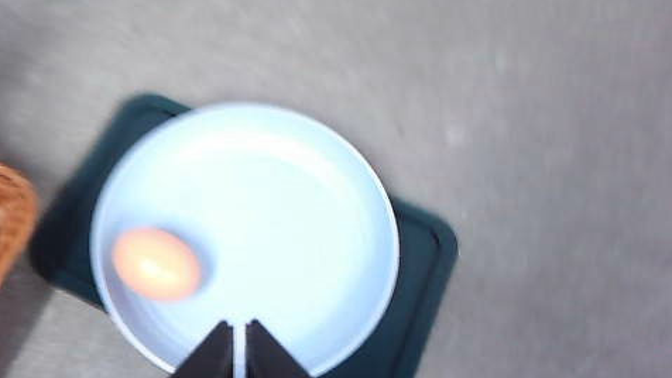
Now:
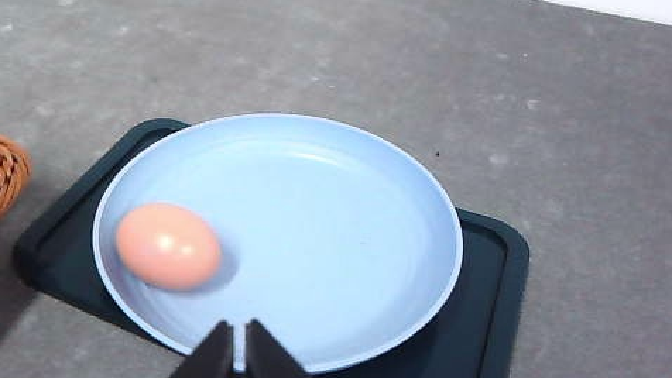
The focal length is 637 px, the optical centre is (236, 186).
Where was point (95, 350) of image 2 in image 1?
[103, 342]
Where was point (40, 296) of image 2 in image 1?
[55, 291]
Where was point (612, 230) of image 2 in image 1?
[536, 219]
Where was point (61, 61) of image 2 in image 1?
[45, 6]
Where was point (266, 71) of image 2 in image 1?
[248, 18]
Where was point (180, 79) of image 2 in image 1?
[163, 31]
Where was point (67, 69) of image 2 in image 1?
[52, 18]
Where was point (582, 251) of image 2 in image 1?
[504, 242]
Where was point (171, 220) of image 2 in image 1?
[158, 252]
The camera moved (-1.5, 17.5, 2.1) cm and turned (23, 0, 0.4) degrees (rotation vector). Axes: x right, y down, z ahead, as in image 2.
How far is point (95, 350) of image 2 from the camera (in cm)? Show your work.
Same point in image 1: (103, 342)
Lens distortion: small
Corrected for the turn = (103, 342) rotated by (-23, 0, -0.4) degrees = (77, 663)
Parallax in y = 663 − 350 = 313 px
Pixels from centre = 663 − 186 = 477 px
Depth = (focal length × move down − pixels from centre × move ahead) / parallax = (637 × 17.5 − 477 × 2.1) / 313 = (11147.5 − 1001.7) / 313 = 10145.8 / 313 = 32.4 cm
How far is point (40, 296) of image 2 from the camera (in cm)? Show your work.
Same point in image 1: (55, 291)
Lens distortion: small
Corrected for the turn = (55, 291) rotated by (-23, 0, -0.4) degrees = (26, 591)
Parallax in y = 591 − 296 = 295 px
Pixels from centre = 591 − 186 = 405 px
Depth = (focal length × move down − pixels from centre × move ahead) / parallax = (637 × 17.5 − 405 × 2.1) / 295 = (11147.5 − 850.5) / 295 = 10297 / 295 = 34.9 cm
